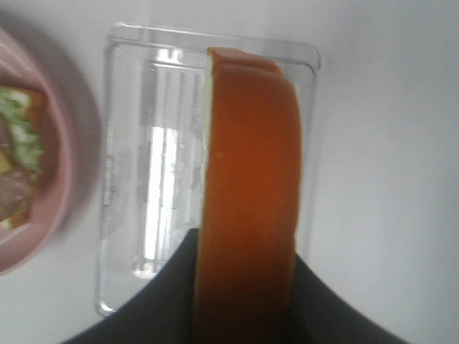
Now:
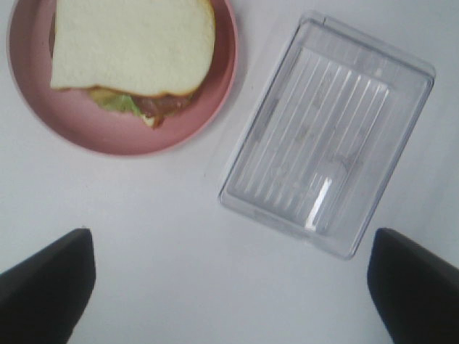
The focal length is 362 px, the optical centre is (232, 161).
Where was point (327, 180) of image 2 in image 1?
hidden
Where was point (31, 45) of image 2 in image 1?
out of view
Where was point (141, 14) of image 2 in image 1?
out of view
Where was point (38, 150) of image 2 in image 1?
out of view
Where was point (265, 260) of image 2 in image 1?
hidden
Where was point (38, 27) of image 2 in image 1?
out of view
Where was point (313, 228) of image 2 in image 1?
hidden
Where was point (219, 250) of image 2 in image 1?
hidden
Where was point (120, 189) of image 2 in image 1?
[16, 299]
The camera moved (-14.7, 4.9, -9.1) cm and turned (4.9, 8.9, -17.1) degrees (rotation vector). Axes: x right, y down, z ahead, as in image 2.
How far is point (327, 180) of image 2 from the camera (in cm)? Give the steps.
Match in image 1: hidden, so can't triangulate
Estimated depth ≈ 37.1 cm
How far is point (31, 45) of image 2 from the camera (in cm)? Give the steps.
Match in image 1: out of view, so can't triangulate
Estimated depth ≈ 33.5 cm
